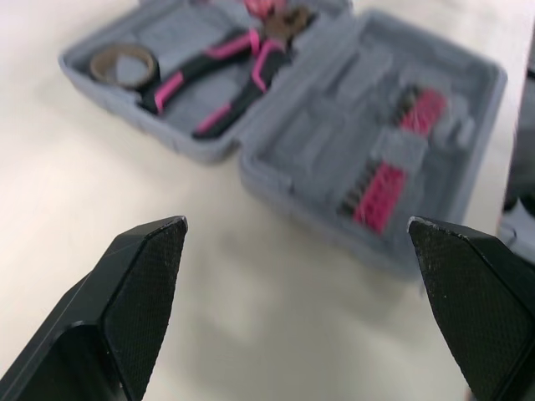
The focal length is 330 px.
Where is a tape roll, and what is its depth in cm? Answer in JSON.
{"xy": [104, 60], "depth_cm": 20.9}
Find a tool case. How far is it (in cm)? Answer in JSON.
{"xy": [328, 137], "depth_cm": 20.0}
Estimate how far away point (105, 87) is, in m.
0.193
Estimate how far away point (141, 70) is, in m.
0.210
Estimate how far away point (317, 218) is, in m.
0.160
